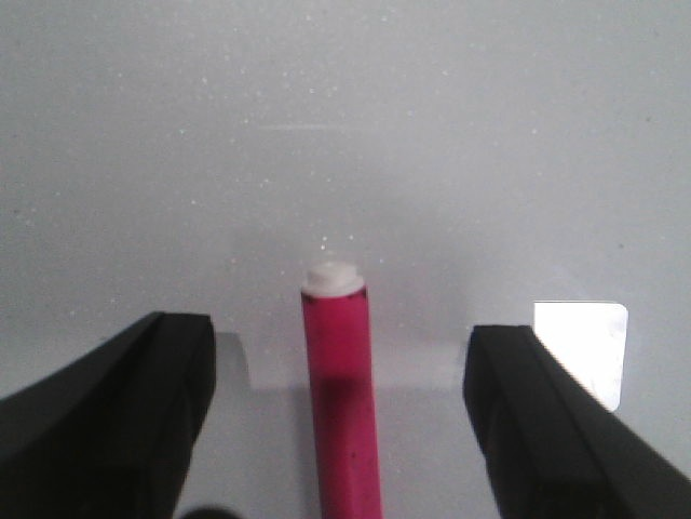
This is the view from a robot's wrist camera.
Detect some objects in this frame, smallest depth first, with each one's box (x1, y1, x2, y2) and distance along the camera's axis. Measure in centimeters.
- red marker: [301, 262, 382, 519]; 12.5 cm
- white square: [533, 302, 628, 411]; 14.0 cm

